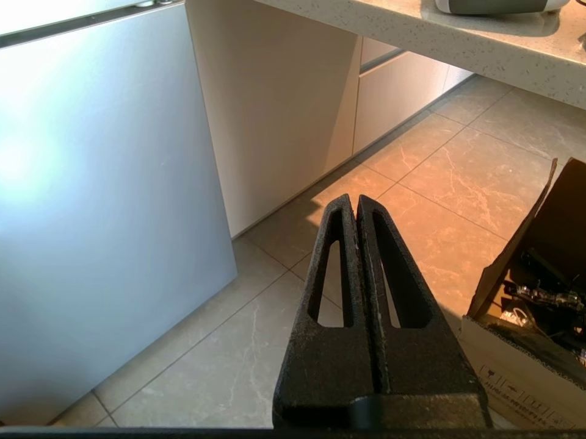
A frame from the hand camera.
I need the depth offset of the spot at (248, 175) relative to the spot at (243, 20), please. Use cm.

26.1 centimetres.

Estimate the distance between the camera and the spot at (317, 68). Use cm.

109.3 centimetres.

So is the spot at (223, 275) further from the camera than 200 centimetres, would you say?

No.

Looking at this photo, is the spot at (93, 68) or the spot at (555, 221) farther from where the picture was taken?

The spot at (555, 221).

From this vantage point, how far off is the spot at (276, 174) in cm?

119.7 centimetres.

